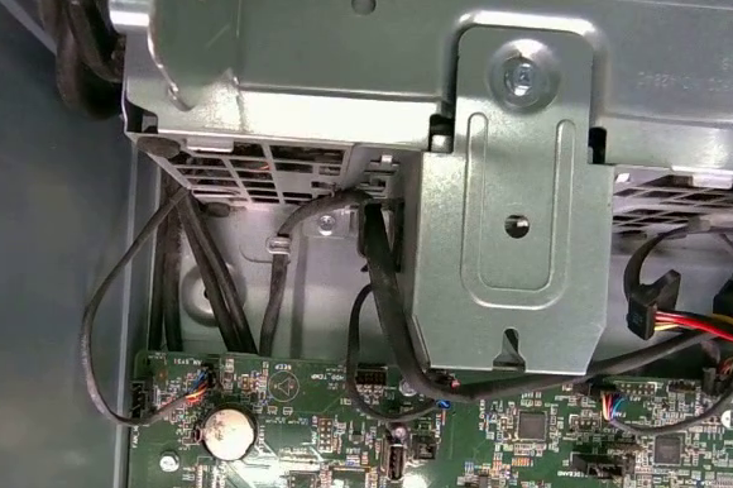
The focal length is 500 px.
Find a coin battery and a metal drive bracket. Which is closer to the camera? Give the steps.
Coin battery: pixel (228, 431), depth ~ 19.4 cm
Metal drive bracket: pixel (508, 218), depth ~ 12.2 cm
Depths: 12.2 < 19.4
Closer to the camera: metal drive bracket
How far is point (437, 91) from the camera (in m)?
0.122
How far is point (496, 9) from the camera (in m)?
0.121
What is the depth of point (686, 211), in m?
0.173
